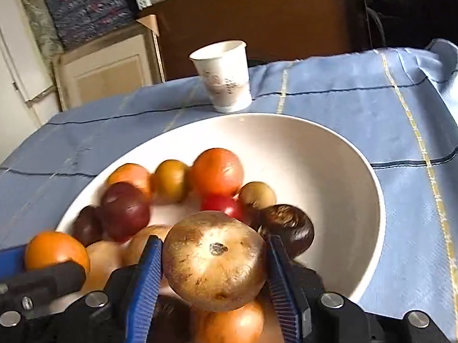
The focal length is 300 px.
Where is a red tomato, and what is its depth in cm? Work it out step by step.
Location: (230, 204)
Edge pixels: (202, 200), (244, 211)
Size in the image = √((244 − 202)² + (211 − 200)²) = 43 px
Actual size ≈ 3.2 cm
Depth = focal length × actual size ÷ size in the image = 300 × 3.2 ÷ 43 = 22.3 cm
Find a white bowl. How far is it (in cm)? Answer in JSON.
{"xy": [314, 171], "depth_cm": 24.2}
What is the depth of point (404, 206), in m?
0.20
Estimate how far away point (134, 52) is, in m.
1.25
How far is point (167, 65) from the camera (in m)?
1.29
